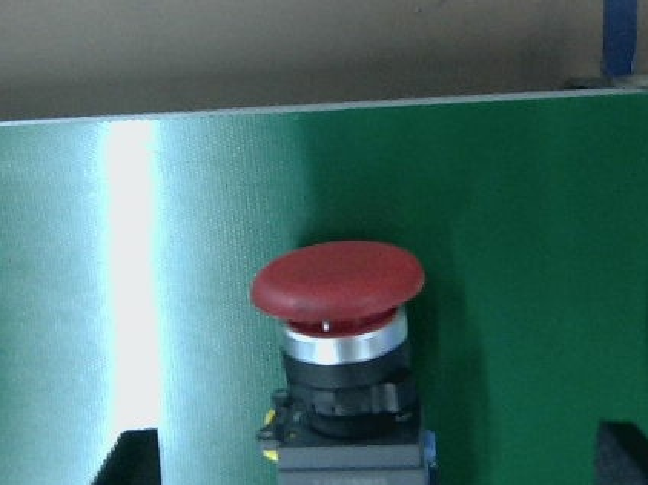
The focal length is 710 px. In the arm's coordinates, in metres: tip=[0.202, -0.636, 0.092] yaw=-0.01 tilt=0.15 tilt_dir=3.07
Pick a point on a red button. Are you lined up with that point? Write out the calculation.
Red button: at (350, 284)
Where the gripper would land: (374, 446)
Offset right in the image ≈ -0.005 m
Offset up in the image ≈ 0.036 m
Image right, in the arm's axes = (cos(yaw), sin(yaw)) = (cos(-0.01), sin(-0.01)) = (1.000, -0.010)
Image up, in the arm's axes = (-sin(yaw), cos(yaw)) = (0.010, 1.000)
Move = offset right × image right + offset up × image up = -0.005 × (1.000, -0.010) + 0.036 × (0.010, 1.000) = (-0.005, 0.036) m
Target = tip + move = (0.202, -0.636) + (-0.005, 0.036) = (0.197, -0.600) m
Distance to move = √((-0.005)² + 0.036²) = 0.036 m
Lined up (within 0.02 m)? 0.036 ≥ 0.02, so no
